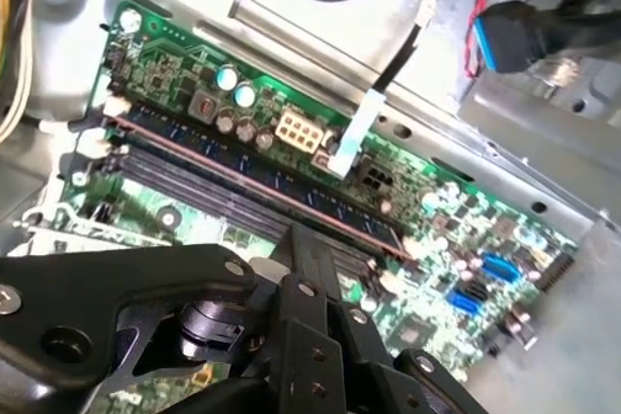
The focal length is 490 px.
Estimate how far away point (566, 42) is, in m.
0.15
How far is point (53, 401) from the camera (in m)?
0.07
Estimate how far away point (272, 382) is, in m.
0.08
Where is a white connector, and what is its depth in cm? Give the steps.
Location: (302, 133)
Opposite edges: (280, 122), (321, 142)
Apparent size = sqrt((321 - 280)^2 + (142 - 122)^2) = 46 px
Actual size: about 1.9 cm
Depth = focal length * actual size / apparent size = 490 * 1.9 / 46 = 20.2 cm
